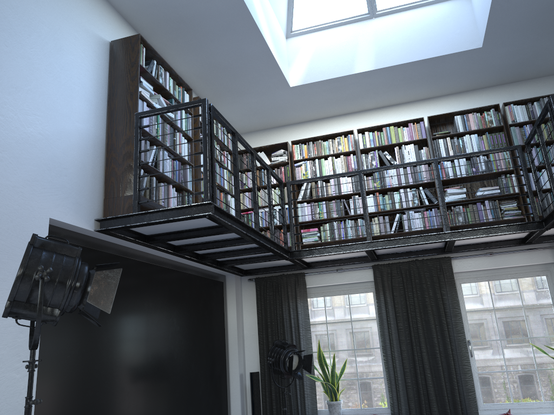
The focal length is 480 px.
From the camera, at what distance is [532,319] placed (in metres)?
5.52

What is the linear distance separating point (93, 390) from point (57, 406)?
0.38m

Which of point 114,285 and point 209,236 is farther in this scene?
point 209,236

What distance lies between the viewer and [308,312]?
6.06 m

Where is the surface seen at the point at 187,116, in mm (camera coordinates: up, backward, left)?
(732, -4878, 911)

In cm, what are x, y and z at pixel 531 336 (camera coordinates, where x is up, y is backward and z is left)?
(-170, -548, -291)

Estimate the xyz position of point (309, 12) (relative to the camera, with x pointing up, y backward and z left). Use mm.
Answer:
(2170, -5898, -403)

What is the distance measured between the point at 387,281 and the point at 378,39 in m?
2.93

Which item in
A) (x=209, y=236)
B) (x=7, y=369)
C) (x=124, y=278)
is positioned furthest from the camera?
(x=209, y=236)

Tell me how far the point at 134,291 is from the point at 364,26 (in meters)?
4.05

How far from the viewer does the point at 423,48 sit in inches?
219

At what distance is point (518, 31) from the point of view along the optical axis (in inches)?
202

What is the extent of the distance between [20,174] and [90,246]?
91 cm

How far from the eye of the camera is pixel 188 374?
4.90 m

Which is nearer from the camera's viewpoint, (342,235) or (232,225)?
(232,225)

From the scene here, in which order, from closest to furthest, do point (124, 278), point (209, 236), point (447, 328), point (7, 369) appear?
point (7, 369)
point (124, 278)
point (209, 236)
point (447, 328)

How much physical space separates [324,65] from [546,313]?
3.88m

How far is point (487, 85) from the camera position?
6.21 m

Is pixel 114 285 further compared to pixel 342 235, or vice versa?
pixel 342 235

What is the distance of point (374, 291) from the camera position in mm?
6074

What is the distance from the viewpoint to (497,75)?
19.7 ft

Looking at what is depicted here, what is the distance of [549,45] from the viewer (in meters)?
5.43

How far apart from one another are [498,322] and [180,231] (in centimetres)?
393
